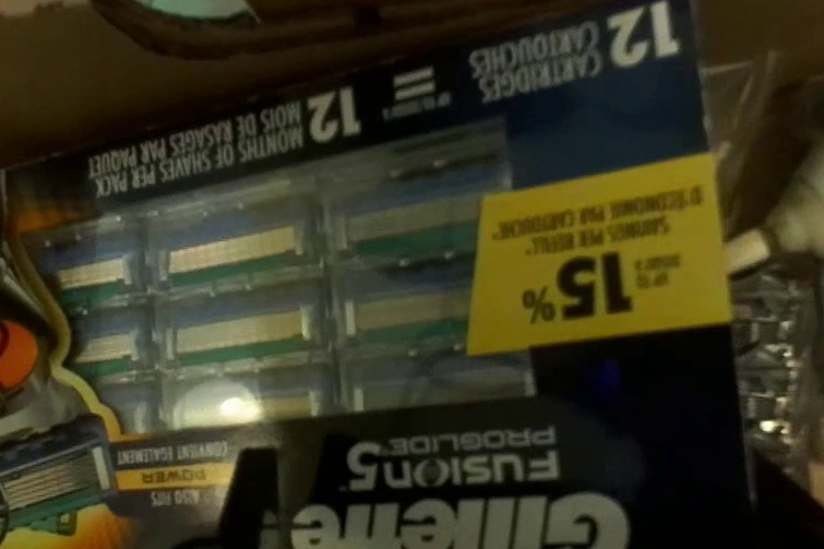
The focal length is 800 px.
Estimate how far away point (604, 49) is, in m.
0.14
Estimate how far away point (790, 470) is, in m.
0.19
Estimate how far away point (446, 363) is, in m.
0.15
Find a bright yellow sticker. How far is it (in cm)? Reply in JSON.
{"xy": [601, 264], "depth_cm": 14.3}
